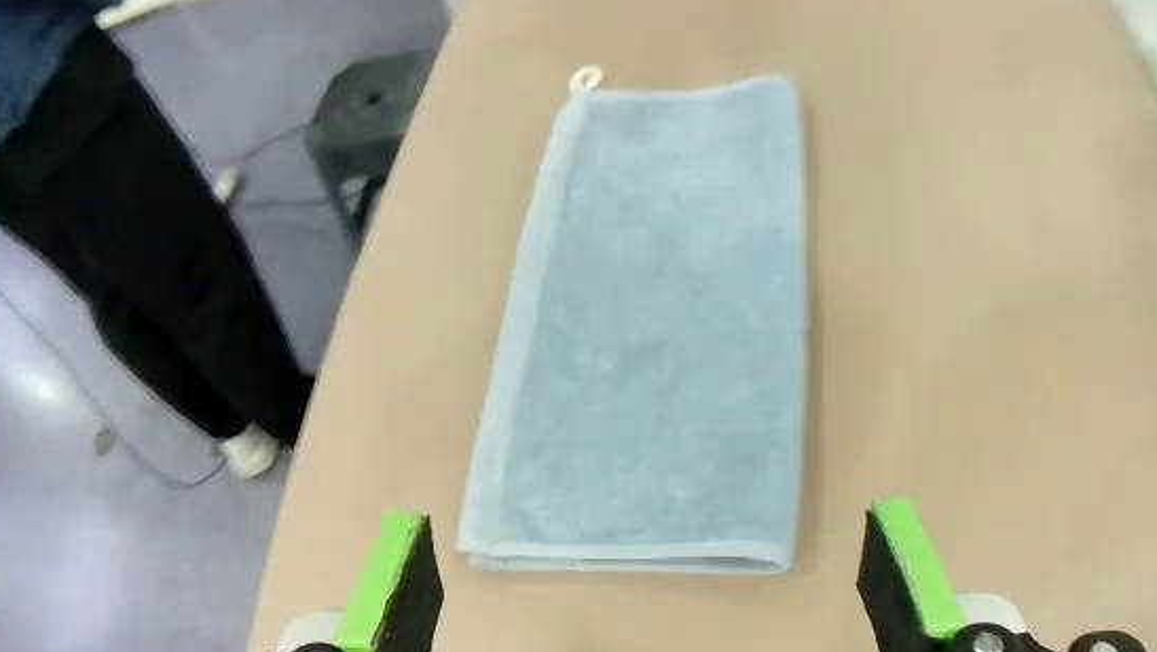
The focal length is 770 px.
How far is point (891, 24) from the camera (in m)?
0.571
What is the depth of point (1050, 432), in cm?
37.2
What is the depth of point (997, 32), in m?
0.552
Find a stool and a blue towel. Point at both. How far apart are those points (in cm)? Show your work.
Stool: pixel (358, 130), depth: about 134.6 cm
Blue towel: pixel (639, 443), depth: about 40.6 cm
Gap in the image plane: about 68.3 cm
Depth gap = 134.6 - 40.6 = 94.0 cm
Distance = sqrt(gap in the image plane^2 + depth gap^2) = sqrt(68.3^2 + 94.0^2) = 116.2 cm
